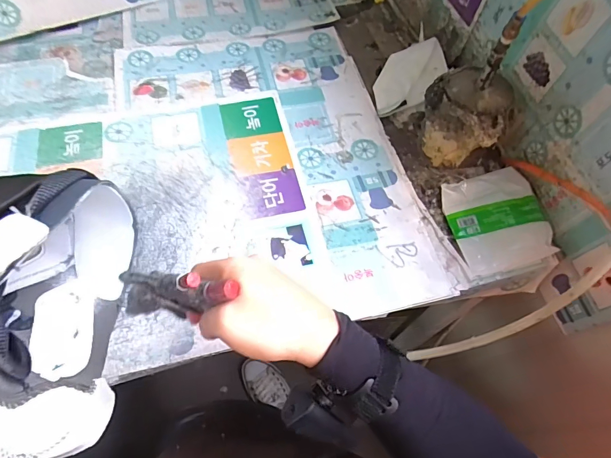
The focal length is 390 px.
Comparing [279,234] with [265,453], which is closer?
[279,234]

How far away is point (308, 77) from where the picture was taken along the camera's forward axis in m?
0.651

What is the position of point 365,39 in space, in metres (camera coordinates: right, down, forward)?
(0.112, -0.353, 0.718)

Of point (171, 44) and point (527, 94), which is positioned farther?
point (171, 44)

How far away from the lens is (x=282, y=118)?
60.1 centimetres

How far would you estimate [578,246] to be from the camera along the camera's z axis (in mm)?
494

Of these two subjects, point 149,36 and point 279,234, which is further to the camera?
point 149,36

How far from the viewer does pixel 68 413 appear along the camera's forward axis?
301mm

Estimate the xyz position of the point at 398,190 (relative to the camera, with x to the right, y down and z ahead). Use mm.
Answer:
(130, -54, 543)

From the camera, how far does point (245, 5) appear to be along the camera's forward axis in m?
0.747

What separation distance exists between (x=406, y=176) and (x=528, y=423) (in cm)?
52.6

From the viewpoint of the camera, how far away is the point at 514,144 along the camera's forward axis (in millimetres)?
565

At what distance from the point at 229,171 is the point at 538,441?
72.2 centimetres

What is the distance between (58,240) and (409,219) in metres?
0.430

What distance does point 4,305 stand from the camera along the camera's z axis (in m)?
0.378

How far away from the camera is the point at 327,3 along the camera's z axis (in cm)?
75.1

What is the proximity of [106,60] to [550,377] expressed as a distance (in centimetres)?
89.7

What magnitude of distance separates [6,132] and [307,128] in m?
0.440

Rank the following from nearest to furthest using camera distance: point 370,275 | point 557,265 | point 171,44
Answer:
point 370,275, point 557,265, point 171,44

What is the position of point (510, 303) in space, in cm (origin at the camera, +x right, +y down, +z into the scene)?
(34.8, 12.6, 65.5)

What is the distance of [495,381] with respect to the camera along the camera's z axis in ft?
2.441

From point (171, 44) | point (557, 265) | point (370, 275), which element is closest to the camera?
point (370, 275)

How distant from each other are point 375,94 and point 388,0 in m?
0.283
